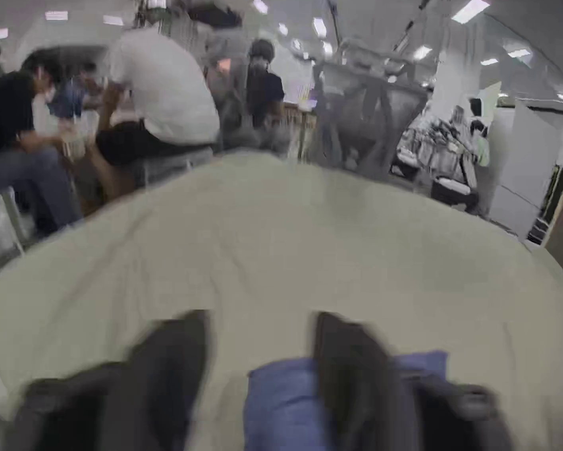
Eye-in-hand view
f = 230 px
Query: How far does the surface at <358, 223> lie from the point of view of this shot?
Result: Around 0.579 meters.
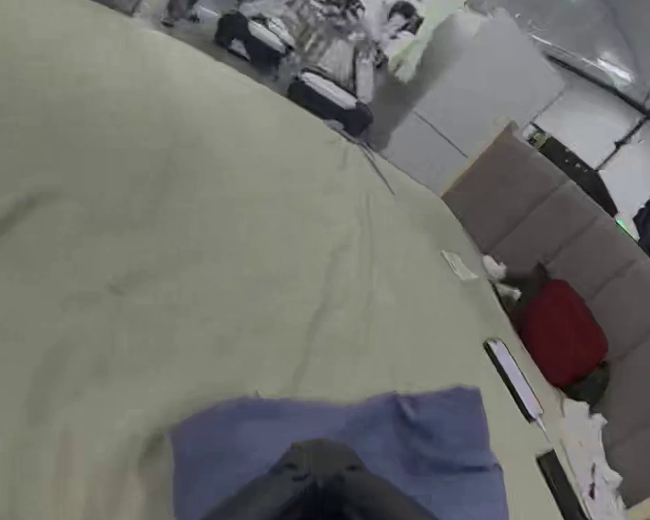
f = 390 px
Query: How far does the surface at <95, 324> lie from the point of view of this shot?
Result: Around 0.213 meters.
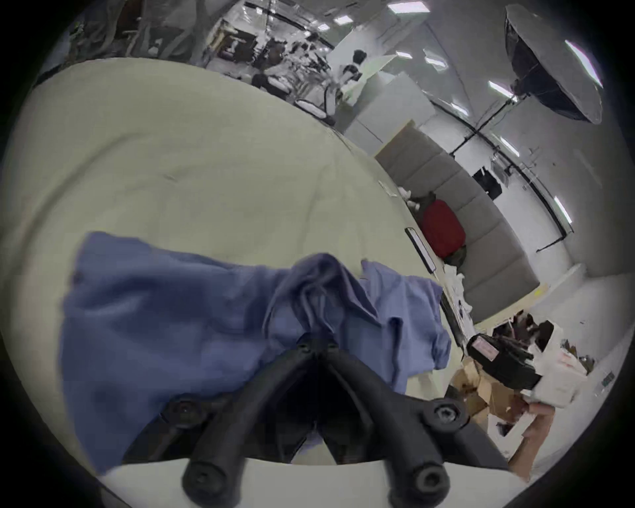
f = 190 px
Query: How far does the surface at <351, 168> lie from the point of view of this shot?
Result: Around 0.525 meters.
